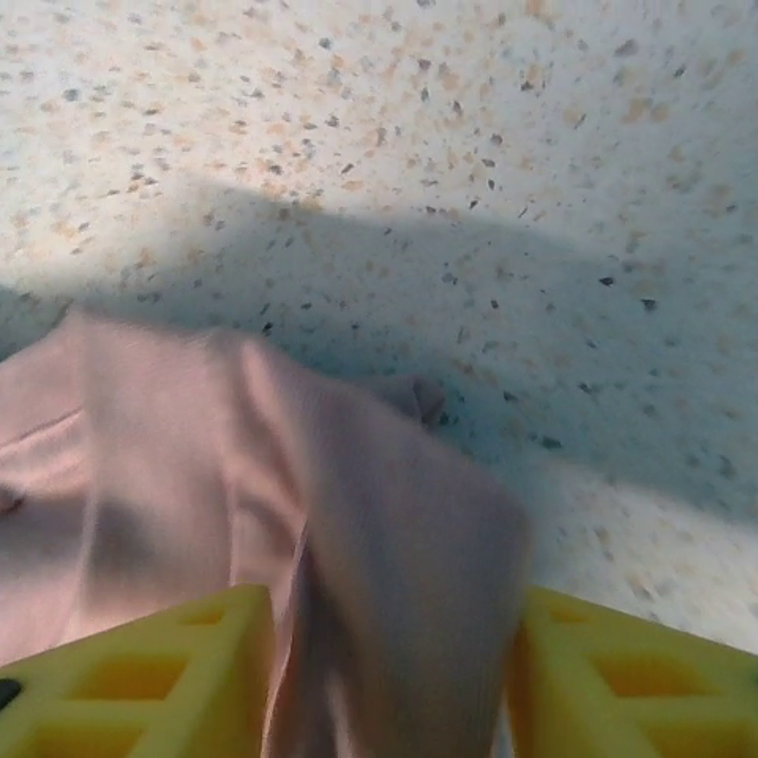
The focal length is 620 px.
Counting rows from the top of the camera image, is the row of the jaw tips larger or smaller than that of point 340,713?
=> The row number is smaller for the jaw tips.
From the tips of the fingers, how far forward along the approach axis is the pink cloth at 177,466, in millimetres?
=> Looks like 20mm.
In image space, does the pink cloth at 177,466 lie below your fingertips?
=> No.
